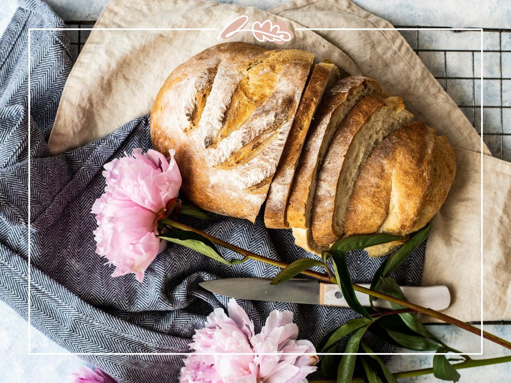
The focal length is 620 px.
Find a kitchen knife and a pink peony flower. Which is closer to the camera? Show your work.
Kitchen knife: pixel (319, 292), depth: about 61.4 cm
Pink peony flower: pixel (135, 210), depth: about 53.8 cm
Depths: 53.8 < 61.4
Closer to the camera: pink peony flower
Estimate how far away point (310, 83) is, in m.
0.549
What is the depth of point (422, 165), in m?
0.561
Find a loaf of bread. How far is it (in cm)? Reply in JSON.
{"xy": [300, 146], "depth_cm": 53.9}
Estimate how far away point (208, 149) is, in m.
0.549
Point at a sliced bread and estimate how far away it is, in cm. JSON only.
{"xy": [296, 145], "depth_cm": 54.0}
